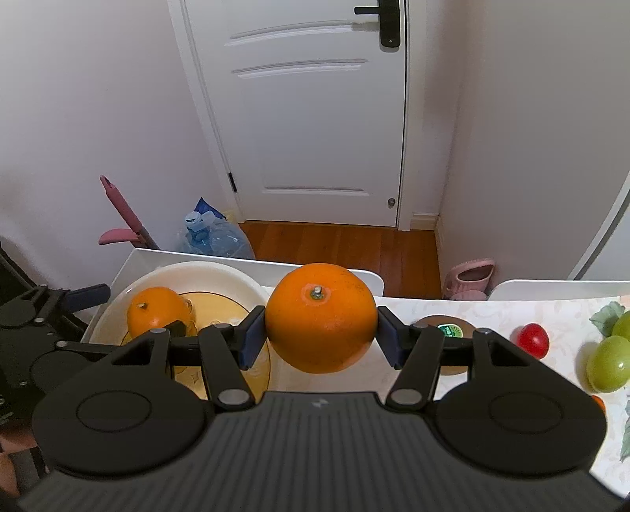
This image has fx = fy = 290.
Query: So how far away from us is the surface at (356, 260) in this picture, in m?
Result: 1.251 metres
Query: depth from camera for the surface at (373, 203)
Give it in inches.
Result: 49.3 inches
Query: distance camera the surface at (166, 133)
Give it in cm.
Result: 87.7 centimetres
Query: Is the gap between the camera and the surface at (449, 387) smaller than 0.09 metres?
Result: no
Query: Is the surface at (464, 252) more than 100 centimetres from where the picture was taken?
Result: no
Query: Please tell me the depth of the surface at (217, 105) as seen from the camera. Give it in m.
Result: 1.003 metres
